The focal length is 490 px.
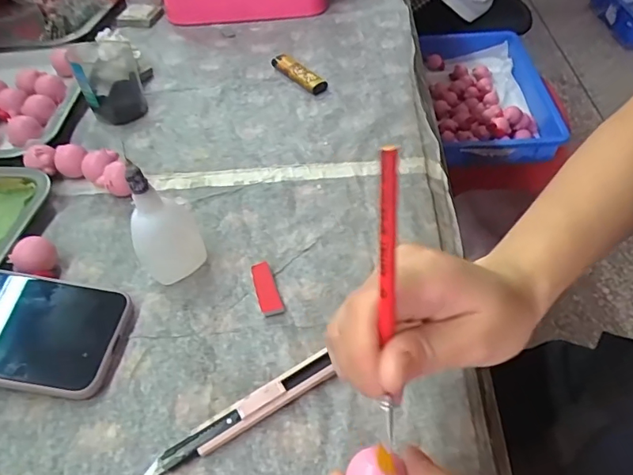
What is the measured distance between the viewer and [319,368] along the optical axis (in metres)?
0.296

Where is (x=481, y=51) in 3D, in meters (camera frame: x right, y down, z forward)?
(0.348, -0.393, 1.032)

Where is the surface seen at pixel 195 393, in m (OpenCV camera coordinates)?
(-0.074, 0.096, 0.300)

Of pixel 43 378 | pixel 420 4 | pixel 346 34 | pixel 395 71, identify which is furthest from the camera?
pixel 420 4

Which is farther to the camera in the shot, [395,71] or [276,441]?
[395,71]

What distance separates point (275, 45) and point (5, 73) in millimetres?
314

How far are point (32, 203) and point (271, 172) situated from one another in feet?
0.645

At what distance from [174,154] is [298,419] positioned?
0.280 metres

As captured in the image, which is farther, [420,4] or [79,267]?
[420,4]

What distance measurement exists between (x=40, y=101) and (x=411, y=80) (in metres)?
0.377

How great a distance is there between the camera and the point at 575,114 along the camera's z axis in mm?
1672

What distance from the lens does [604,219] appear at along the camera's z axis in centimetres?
28.6

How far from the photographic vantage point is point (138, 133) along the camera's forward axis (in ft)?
1.598

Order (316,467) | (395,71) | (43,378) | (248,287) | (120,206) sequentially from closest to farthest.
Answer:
(316,467) → (43,378) → (248,287) → (120,206) → (395,71)

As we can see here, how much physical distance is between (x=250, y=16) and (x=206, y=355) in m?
0.458

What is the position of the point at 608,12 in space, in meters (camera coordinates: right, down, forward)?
(1.176, -0.908, 1.974)

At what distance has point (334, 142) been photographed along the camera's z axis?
448 millimetres

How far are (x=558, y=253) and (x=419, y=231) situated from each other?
4.84 inches

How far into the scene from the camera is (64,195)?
42.8 centimetres

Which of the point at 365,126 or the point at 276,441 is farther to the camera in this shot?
the point at 365,126

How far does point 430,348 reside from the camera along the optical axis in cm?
18.8

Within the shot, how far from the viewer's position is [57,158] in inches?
17.12

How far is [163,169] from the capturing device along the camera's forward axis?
44.7cm
